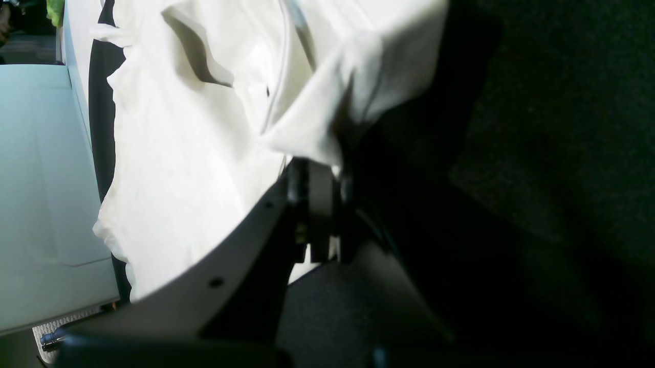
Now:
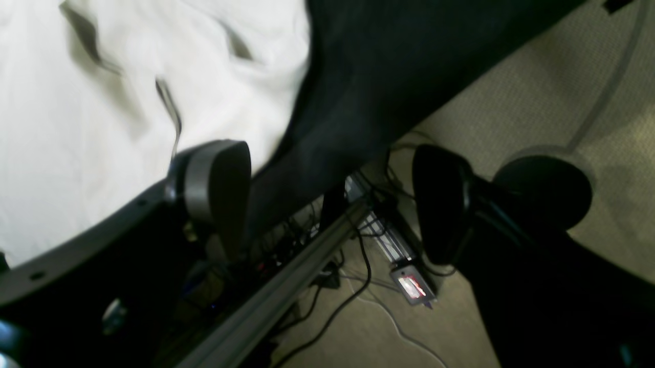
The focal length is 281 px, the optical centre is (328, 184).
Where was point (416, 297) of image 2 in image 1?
out of view
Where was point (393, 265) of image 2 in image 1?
out of view
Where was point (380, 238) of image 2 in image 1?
out of view
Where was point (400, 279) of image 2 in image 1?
out of view
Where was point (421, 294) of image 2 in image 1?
out of view
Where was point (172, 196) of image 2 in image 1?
on the gripper
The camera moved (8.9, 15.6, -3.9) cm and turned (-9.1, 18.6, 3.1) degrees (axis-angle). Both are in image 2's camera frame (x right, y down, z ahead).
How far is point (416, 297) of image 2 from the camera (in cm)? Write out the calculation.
Match in image 1: out of view, so can't triangulate
Depth by eye ≈ 88.5 cm
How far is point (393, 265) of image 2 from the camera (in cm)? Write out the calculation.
Match in image 1: out of view, so can't triangulate
Depth by eye ≈ 89.1 cm
